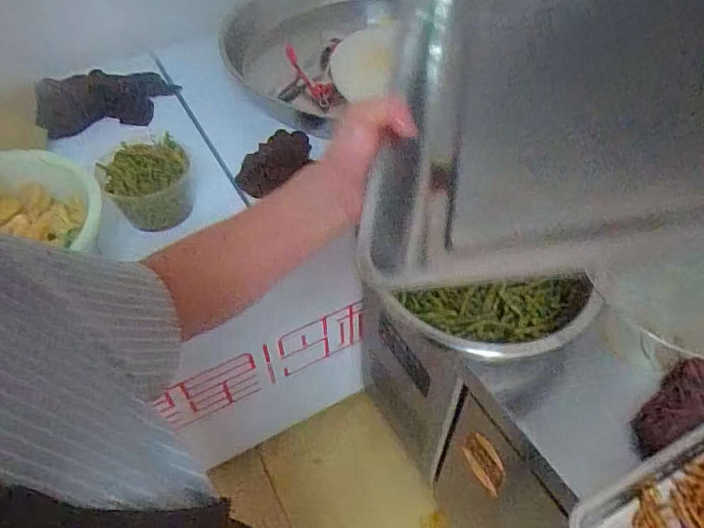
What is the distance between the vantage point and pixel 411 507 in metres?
1.272

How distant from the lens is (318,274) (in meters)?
1.095

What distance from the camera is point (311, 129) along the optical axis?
876mm

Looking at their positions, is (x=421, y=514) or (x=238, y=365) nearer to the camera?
(x=238, y=365)

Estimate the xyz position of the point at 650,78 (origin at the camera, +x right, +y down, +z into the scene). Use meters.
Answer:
(0.310, -0.192, 0.544)

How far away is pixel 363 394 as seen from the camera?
1.381m

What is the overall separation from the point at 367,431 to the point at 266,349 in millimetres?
442

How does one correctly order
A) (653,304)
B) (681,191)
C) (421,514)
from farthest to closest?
(421,514) > (653,304) > (681,191)

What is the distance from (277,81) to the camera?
2.788 feet

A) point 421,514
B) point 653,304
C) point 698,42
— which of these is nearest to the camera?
point 698,42

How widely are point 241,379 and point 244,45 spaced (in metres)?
0.652

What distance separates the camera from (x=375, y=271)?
35.5cm

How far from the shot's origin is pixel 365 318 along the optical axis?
1136mm

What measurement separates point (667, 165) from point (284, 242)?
0.487 m

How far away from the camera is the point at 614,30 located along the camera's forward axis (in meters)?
0.484

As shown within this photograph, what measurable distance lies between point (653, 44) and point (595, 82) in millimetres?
61

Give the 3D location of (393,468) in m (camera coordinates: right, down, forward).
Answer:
(0.103, 0.507, 1.300)

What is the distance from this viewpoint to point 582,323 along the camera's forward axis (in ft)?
2.339

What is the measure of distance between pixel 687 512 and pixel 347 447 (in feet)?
2.716

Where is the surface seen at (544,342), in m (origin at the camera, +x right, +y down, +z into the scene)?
(0.250, 0.102, 0.680)

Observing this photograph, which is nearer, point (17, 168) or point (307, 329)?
point (17, 168)

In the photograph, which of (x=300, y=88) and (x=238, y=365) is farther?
(x=238, y=365)

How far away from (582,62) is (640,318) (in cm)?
41.1
